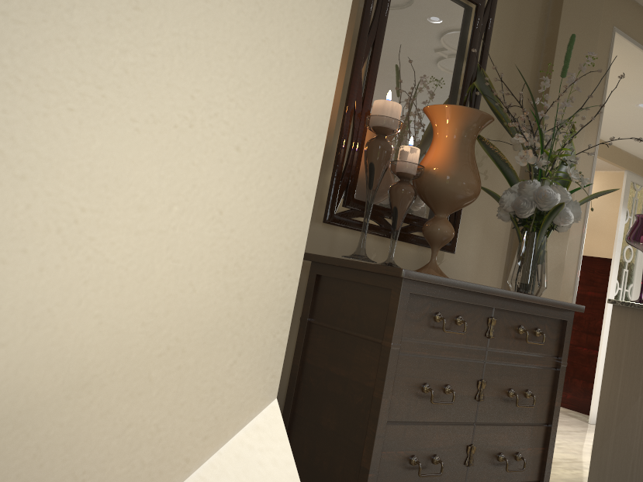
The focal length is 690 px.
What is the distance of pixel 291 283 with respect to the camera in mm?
506

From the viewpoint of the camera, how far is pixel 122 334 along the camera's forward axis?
43 cm

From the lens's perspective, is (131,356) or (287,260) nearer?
(131,356)

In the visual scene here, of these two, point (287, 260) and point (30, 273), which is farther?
point (287, 260)

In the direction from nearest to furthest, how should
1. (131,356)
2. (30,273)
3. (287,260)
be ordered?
(30,273)
(131,356)
(287,260)

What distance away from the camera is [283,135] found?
0.49 metres

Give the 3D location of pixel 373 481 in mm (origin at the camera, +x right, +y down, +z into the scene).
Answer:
(127, 584, 1712)

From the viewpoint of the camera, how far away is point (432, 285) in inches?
70.3

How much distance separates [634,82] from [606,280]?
240cm

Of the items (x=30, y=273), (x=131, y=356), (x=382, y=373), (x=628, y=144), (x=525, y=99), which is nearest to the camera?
(x=30, y=273)

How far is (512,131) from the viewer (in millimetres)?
2363

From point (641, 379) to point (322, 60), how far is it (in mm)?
2790

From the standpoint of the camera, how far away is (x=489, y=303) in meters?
1.93

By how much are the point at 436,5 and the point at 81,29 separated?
7.00ft

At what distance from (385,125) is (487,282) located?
0.96 meters

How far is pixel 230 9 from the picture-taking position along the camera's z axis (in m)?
0.46

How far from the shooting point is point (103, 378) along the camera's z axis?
43cm

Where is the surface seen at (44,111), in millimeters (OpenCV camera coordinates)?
(-158, -74, 390)

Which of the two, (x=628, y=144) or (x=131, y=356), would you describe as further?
(x=628, y=144)

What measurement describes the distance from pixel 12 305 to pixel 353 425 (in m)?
1.48

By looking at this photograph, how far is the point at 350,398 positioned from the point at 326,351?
160 mm

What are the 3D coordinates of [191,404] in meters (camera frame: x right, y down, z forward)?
(-0.09, 0.11, 0.46)

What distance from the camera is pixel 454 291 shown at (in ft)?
6.03
